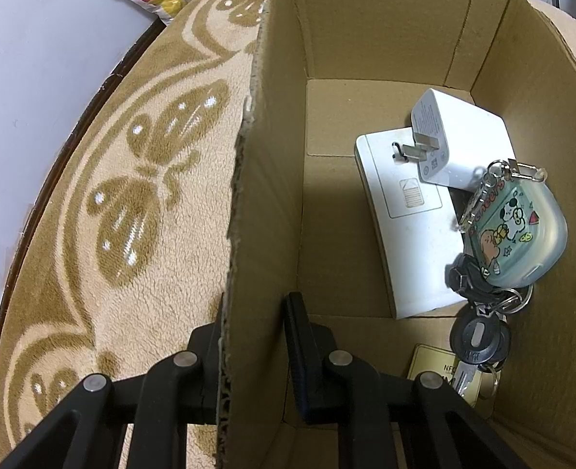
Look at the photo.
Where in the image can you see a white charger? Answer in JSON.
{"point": [457, 142]}
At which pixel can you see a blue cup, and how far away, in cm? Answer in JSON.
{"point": null, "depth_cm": null}
